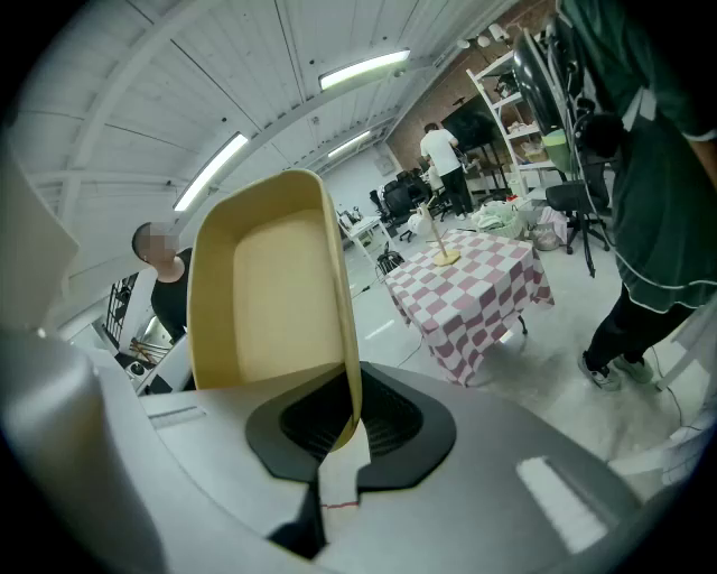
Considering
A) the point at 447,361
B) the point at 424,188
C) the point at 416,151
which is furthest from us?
the point at 416,151

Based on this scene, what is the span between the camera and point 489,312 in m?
0.600

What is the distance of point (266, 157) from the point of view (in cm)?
254.5

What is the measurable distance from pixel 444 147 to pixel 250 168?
340.8 centimetres

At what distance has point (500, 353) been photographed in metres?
0.901

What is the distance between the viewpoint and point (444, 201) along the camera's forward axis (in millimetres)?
3003

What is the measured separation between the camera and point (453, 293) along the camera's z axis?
66.5 cm

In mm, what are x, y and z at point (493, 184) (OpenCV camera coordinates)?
(2602, -1893, 2470)

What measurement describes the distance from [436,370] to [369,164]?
616.4 centimetres

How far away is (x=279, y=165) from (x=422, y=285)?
415.6cm

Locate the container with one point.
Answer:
(269, 286)

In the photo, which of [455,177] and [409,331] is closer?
[409,331]

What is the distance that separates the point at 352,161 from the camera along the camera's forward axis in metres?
5.032

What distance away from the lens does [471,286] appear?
0.630 meters

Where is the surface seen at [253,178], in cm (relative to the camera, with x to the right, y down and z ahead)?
(-224.8, -222.7, 295.1)

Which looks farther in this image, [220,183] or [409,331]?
[220,183]

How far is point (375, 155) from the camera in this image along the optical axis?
4.998m

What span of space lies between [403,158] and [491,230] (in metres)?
4.990
